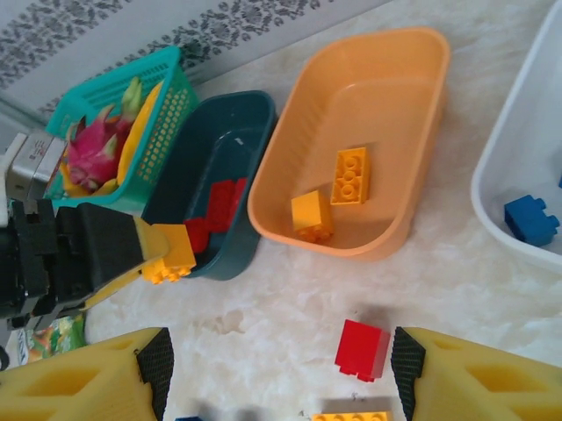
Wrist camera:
Q: right or left: to end up in the horizontal centre of the frame, which way does the orange tub at 370,92 move?
A: left
Q: In the picture, would the orange tub at 370,92 be moved right or left to get to the blue lego at 525,218?
A: right
Q: If the gripper picked up the orange tub at 370,92, would it bring it closer to the camera or farther from the camera to place it at the blue lego at 525,218?
A: closer
